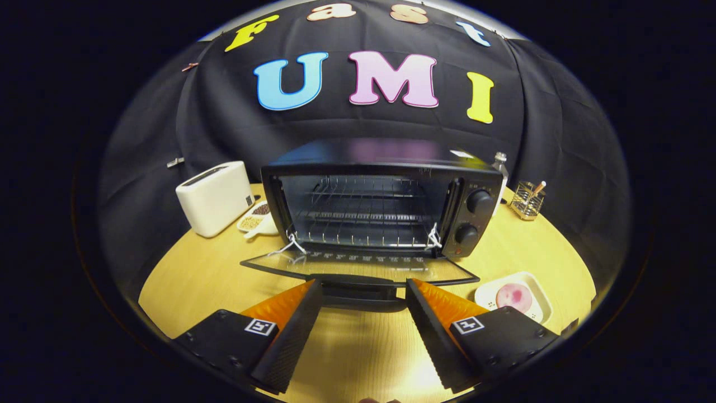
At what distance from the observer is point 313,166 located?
21.6cm

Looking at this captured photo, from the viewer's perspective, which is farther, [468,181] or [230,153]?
[230,153]

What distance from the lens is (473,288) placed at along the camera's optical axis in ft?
0.78

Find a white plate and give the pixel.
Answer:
(538,291)

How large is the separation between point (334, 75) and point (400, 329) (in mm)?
856

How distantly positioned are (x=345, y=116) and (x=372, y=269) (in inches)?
24.74

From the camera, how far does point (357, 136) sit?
2.208ft

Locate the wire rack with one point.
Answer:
(363, 215)

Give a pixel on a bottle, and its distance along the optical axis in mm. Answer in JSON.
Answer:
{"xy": [500, 165], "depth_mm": 357}

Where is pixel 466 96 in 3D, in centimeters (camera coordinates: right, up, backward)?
(45.0, 56.2, -55.4)

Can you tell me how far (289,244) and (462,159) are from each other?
0.32 meters

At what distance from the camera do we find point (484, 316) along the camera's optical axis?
0.203 feet

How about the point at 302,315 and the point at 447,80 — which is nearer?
the point at 302,315

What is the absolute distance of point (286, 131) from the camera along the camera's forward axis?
63.9 cm

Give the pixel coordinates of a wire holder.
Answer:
[527,201]

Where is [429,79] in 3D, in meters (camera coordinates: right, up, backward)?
(0.269, 0.601, -0.524)

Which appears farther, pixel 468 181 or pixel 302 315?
pixel 468 181

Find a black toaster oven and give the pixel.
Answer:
(386, 195)

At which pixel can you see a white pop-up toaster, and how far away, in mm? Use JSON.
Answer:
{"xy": [215, 197], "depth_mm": 345}

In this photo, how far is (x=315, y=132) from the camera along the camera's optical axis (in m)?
0.66

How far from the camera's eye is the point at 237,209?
425mm

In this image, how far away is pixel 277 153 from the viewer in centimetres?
68.9

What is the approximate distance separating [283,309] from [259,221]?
14.99 inches
